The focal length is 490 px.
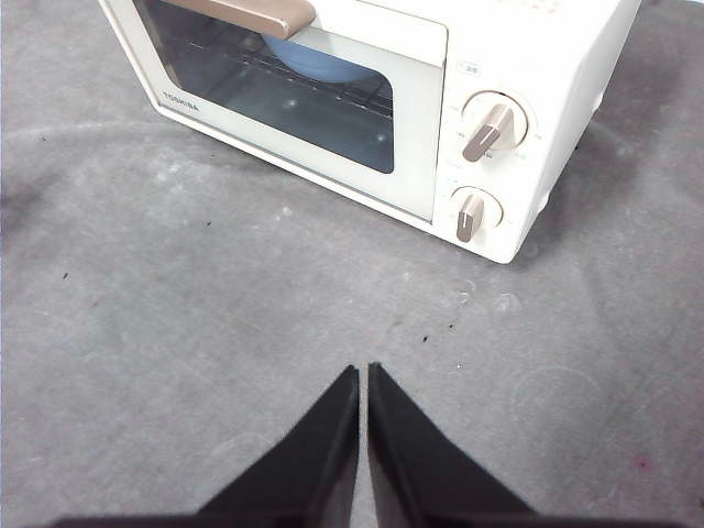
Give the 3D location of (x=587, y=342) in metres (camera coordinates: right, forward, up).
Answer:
(0.164, 0.359, -0.058)

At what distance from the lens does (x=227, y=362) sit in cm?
36.8

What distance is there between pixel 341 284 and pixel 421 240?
7.8cm

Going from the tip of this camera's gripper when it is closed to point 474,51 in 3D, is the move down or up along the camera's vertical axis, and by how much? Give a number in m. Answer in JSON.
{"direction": "up", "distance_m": 0.133}

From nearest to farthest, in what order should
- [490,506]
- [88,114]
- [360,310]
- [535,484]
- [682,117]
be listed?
[490,506], [535,484], [360,310], [682,117], [88,114]

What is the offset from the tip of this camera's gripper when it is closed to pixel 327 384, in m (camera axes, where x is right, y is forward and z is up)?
(-0.025, 0.231, -0.058)

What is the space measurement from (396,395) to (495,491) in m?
0.035

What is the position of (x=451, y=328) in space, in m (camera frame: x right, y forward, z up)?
(0.068, 0.372, -0.049)

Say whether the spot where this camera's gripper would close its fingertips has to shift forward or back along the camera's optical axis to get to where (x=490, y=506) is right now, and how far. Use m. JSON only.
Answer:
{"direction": "back", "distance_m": 0.056}

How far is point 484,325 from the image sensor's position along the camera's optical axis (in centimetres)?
37.2

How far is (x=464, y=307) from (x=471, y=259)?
0.148 ft

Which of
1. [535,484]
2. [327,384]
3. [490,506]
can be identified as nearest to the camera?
[490,506]

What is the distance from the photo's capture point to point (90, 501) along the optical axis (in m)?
0.322

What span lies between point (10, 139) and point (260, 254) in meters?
0.320

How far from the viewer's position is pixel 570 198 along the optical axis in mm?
429

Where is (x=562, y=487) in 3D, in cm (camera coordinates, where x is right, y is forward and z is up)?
(12.5, 31.0, -14.0)

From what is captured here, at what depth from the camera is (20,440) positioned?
0.346m

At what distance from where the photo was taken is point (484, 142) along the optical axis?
260 mm

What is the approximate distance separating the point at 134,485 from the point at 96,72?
18.16 inches

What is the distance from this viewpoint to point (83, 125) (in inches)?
20.45

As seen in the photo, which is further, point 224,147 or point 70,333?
point 224,147

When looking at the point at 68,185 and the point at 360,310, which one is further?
the point at 68,185

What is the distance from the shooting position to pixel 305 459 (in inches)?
3.13

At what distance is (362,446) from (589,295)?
204mm

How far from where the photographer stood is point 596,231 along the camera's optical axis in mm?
410

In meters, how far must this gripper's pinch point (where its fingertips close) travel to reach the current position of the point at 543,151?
0.194
